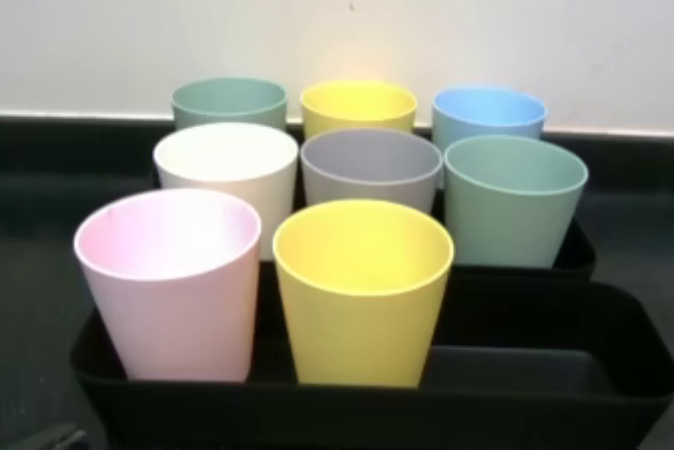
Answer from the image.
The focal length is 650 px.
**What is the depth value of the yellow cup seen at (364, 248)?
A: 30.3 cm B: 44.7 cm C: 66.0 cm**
A

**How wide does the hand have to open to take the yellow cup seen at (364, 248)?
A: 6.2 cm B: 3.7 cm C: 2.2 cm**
A

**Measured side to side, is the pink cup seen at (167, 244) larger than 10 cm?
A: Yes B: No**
B

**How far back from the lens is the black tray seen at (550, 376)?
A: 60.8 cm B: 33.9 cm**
B

